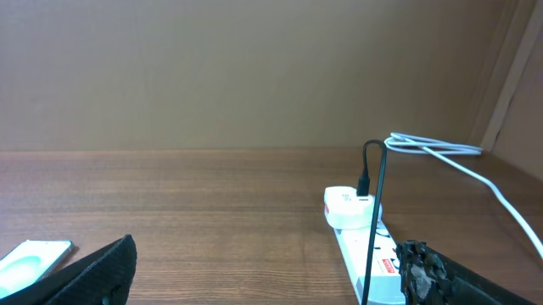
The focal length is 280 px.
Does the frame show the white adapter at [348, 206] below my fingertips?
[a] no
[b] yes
a
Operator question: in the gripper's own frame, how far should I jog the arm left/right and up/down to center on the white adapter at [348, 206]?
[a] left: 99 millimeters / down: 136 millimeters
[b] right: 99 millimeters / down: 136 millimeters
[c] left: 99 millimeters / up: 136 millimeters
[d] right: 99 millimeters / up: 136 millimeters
b
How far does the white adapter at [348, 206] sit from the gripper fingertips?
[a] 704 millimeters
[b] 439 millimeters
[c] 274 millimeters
c
